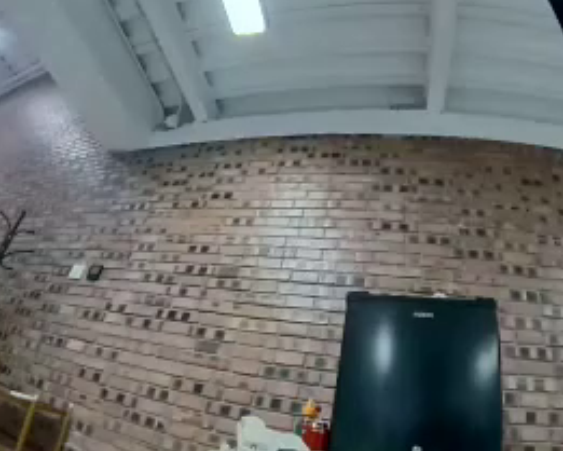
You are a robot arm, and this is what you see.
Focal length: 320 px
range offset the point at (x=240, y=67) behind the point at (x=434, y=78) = 1.3 ft
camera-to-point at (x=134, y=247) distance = 5.6 ft
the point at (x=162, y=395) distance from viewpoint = 3.8 ft
